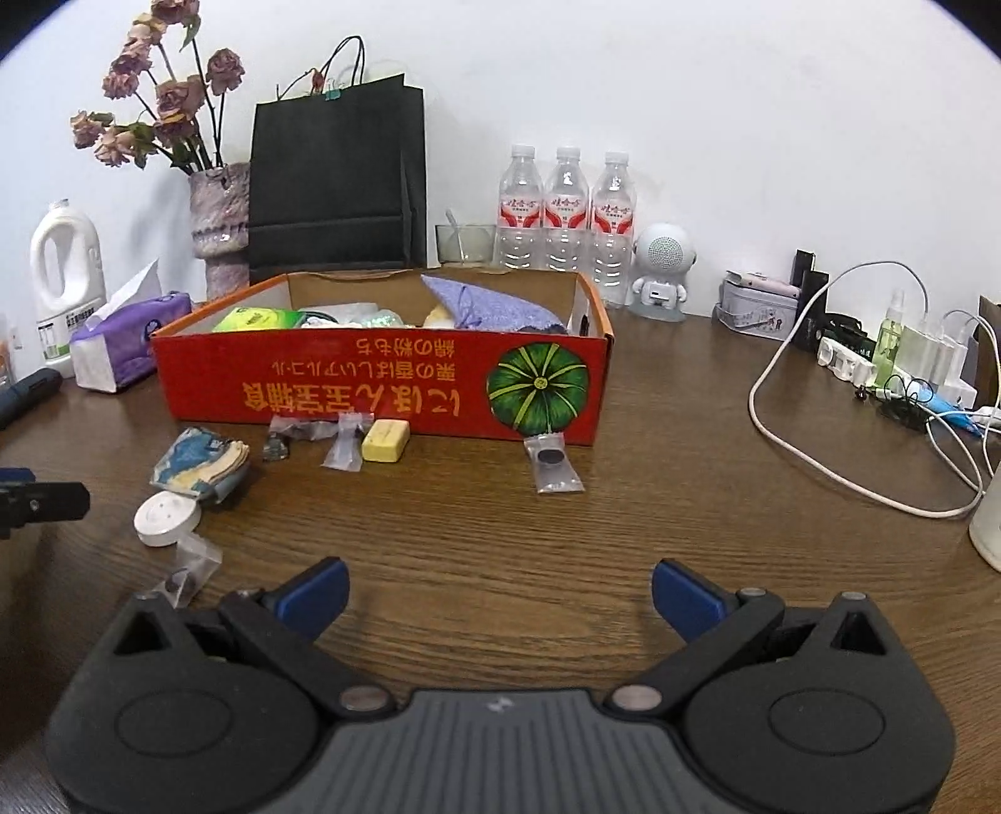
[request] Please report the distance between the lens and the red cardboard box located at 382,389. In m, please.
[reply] 0.277 m
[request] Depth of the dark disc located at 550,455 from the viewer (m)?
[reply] 0.265 m
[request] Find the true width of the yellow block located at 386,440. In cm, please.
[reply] 2.6 cm
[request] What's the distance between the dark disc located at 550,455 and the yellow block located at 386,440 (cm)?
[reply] 9.5 cm
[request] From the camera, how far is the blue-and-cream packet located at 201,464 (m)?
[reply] 0.223 m
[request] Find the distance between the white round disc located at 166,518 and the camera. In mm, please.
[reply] 196 mm
